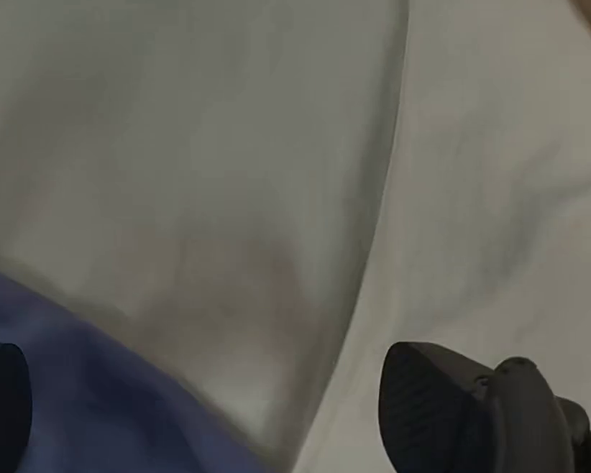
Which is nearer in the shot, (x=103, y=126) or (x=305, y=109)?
(x=103, y=126)

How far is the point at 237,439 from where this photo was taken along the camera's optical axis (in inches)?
4.85

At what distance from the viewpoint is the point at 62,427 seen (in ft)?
0.355

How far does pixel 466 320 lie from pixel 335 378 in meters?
0.069

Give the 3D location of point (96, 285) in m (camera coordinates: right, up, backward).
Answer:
(-0.064, -0.018, -0.122)

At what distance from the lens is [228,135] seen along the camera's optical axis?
15.8 centimetres

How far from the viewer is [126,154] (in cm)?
13.9

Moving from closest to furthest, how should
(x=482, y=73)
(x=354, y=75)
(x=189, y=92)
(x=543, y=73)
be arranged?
(x=189, y=92)
(x=354, y=75)
(x=482, y=73)
(x=543, y=73)

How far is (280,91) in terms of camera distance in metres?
0.176

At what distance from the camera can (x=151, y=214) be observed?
13.6cm

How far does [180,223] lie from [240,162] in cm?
3.5

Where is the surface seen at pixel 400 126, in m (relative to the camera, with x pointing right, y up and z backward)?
(0.053, 0.052, -0.196)

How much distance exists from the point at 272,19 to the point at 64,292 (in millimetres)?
165

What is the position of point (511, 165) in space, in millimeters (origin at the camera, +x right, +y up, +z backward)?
(129, 36, -221)

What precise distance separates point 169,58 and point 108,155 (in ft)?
0.185

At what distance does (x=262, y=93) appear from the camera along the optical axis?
172 millimetres

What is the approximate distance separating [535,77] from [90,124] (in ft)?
1.043

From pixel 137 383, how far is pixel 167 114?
4.01 inches

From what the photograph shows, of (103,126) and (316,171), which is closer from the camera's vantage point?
(103,126)

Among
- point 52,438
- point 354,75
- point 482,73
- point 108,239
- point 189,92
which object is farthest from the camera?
point 482,73

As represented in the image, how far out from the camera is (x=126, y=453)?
111 mm

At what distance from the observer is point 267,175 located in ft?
0.520
